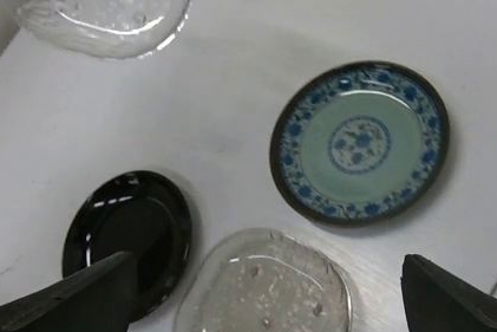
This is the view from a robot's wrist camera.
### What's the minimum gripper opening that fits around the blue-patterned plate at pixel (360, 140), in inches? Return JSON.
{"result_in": 5.8}

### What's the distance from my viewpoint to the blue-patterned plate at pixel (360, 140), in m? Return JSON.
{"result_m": 0.392}

